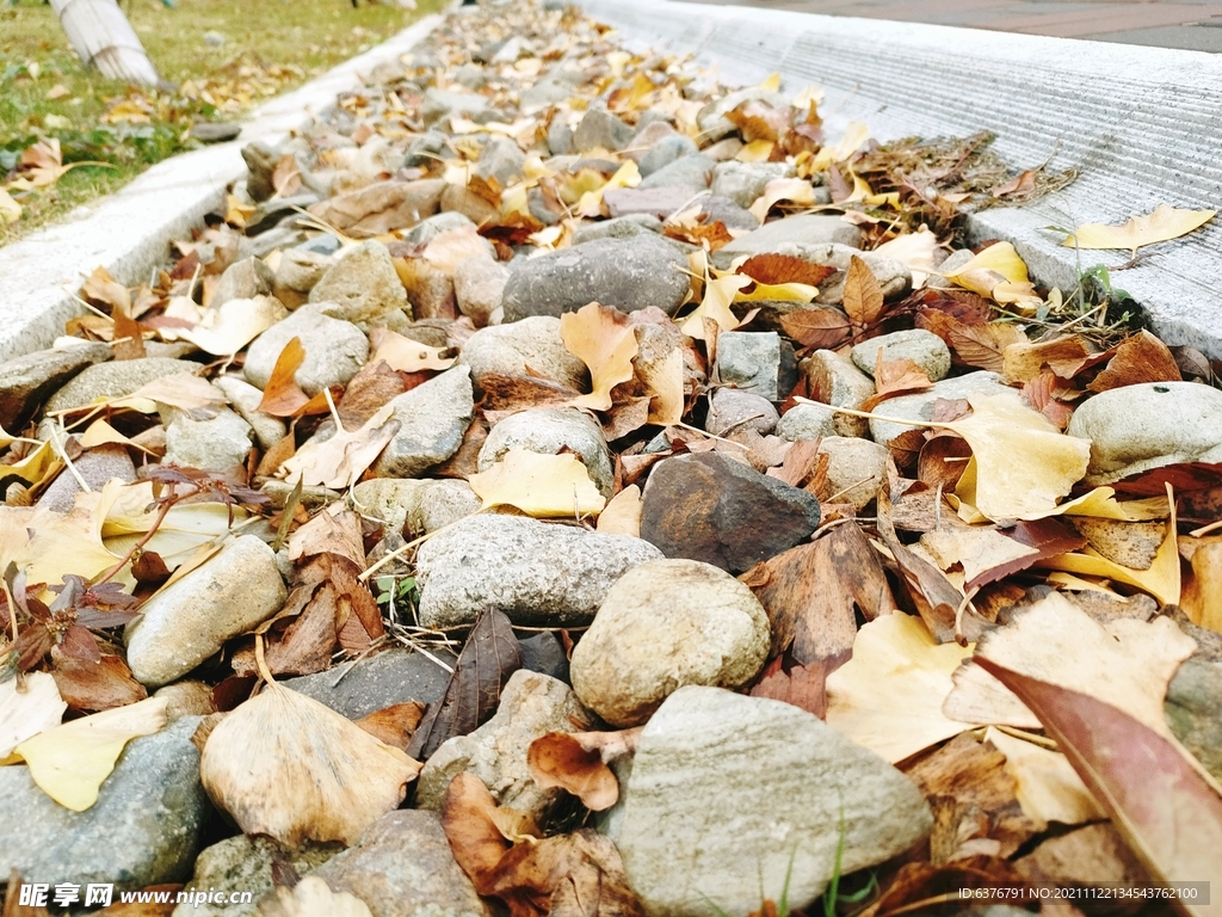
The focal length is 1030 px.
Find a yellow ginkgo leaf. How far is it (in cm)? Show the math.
Pixel: (87, 751)
Edge pixels: (36, 782), (167, 701)
Size in pixels = √((167 - 36)² + (782 - 701)²) = 154 px
True size ≈ 4.4 cm
Distance from the camera = focal length × true size / size in pixels = 1030 × 4.4 / 154 = 29.4 cm
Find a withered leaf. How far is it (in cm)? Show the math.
Pixel: (470, 683)
Edge pixels: (423, 759), (508, 619)
Size in pixels = √((508 - 423)² + (759 - 619)²) = 164 px
True size ≈ 5.0 cm
Distance from the camera = focal length × true size / size in pixels = 1030 × 5.0 / 164 = 31.4 cm
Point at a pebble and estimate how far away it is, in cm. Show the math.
Pixel: (522, 571)
Edge pixels: (417, 578), (659, 557)
Size in pixels = √((659 - 417)² + (578 - 557)²) = 243 px
True size ≈ 7.7 cm
Distance from the camera = focal length × true size / size in pixels = 1030 × 7.7 / 243 = 32.6 cm
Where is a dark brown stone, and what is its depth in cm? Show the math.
Pixel: (723, 511)
Edge pixels: (645, 502), (818, 524)
Size in pixels = √((818 - 645)² + (524 - 502)²) = 174 px
True size ≈ 5.7 cm
Distance from the camera = focal length × true size / size in pixels = 1030 × 5.7 / 174 = 33.7 cm
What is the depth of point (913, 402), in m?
0.390
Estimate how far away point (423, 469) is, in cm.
41.8
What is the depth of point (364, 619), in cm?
34.6
